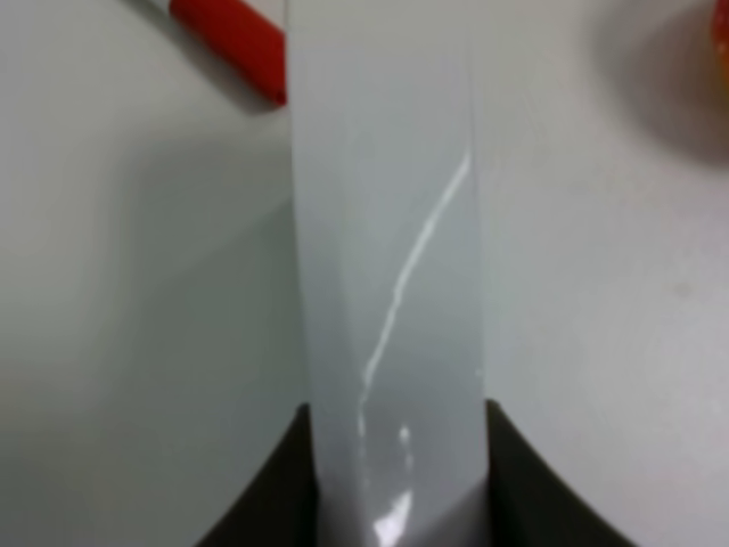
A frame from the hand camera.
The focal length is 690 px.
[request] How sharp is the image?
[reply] Rather blurry and soft
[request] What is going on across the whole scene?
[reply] Dark gripper fingers at the bottom hold a long, smooth, pale grey object that runs up the middle of the view. Behind it is a plain light surface with soft shadows. A red and white stick-like object shows at the upper left, and part of a red and yellow item is at the upper right edge.
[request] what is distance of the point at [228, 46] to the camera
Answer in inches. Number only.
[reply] 6.9
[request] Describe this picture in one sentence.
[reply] A long, pale grey object with a glossy streak of reflected light is held between dark gripper fingers above a light surface, with parts of red objects near the top edge.
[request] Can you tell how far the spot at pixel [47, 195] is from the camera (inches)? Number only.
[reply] 6.7
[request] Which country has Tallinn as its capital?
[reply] Estonia
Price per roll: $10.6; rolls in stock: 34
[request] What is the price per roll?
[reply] The price per roll is $10.6.
